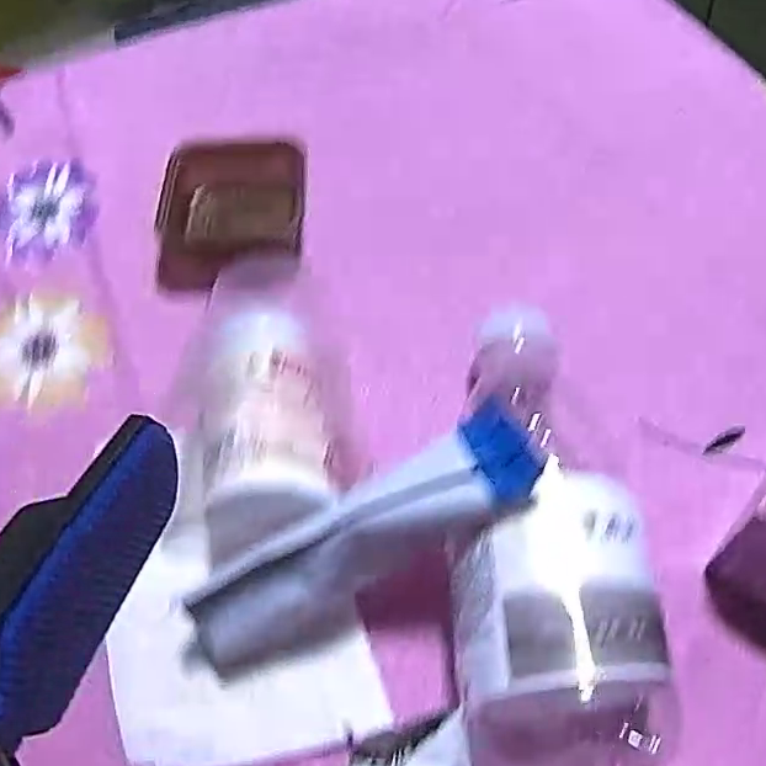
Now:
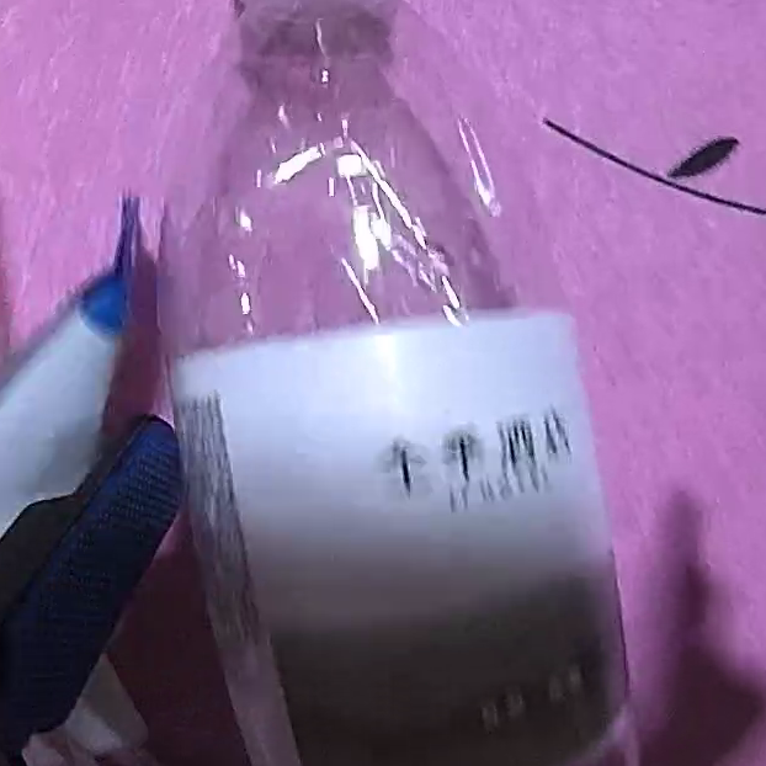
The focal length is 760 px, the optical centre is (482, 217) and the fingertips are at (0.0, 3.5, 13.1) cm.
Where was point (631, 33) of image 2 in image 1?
[684, 382]
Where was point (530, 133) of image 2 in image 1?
[629, 429]
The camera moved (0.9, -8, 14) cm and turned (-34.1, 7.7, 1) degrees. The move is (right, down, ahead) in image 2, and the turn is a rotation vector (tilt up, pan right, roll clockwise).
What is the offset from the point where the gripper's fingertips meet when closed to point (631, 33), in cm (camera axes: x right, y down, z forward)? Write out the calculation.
In image 1: (684, 382)
Lens distortion: too large to triangulate
Depth by eye ≈ 17.0 cm
Right of the camera ≈ 3.5 cm
Down from the camera ≈ -4.2 cm
Offset = (right, down, depth) - fingertips = (3.5, -4.2, 17.0) - (0.0, 3.5, 13.1) = (3.5, -7.7, 3.9) cm
If I closed now, would that point be between the fingertips? no
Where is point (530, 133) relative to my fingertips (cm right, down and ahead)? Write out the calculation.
In image 1: (629, 429)
Lens distortion: too large to triangulate
Depth by eye ≈ 16.0 cm
Right of the camera = (x - centre x) · depth / focal length = (530 - 482) · 16.0 / 760 = 1.0 cm
Down from the camera = (y - centre y) · depth / focal length = (133 - 217) · 16.0 / 760 = -1.8 cm
Offset = (right, down, depth) - fingertips = (1.0, -1.8, 16.0) - (0.0, 3.5, 13.1) = (1.0, -5.3, 2.9) cm
If I closed now, would that point be between the fingertips? no
